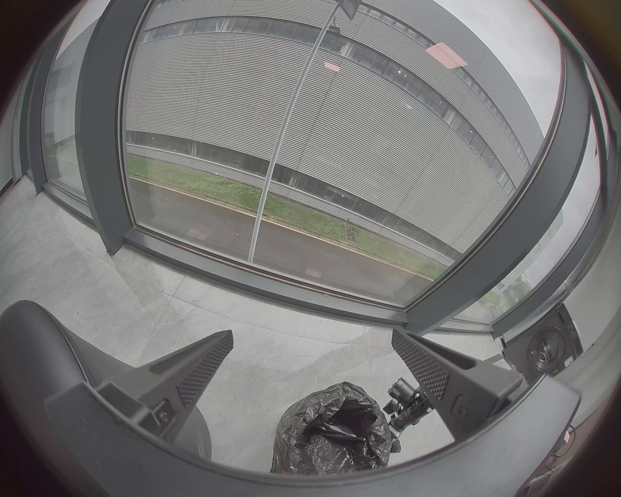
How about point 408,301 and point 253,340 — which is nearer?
point 253,340

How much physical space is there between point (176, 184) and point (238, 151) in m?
0.249

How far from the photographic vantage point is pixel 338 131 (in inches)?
13.42

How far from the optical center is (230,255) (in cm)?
60.4

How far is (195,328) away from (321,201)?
0.548 metres

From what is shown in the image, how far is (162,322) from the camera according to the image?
1.284 feet

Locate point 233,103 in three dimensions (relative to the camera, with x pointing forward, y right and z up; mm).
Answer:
(296, -182, 349)

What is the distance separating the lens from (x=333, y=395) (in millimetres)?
263

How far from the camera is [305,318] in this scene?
2.018 ft

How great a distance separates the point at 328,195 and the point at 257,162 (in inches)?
8.23

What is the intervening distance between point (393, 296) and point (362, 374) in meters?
0.375

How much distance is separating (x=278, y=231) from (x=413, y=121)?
0.490 meters

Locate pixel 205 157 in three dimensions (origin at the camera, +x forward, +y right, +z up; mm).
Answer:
(381, -289, 256)

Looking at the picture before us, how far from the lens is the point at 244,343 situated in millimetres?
469

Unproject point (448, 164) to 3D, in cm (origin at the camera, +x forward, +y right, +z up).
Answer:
(35.3, 38.5, 24.0)

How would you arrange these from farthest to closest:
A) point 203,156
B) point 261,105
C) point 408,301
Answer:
point 408,301
point 203,156
point 261,105

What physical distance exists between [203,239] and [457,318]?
1.624 metres

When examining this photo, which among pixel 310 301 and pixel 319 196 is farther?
pixel 310 301

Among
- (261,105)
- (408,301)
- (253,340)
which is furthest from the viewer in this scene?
(408,301)

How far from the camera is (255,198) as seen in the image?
0.460 metres

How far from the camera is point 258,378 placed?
411mm

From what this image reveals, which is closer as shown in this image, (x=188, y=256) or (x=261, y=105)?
(x=261, y=105)

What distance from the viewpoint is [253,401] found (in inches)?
14.10
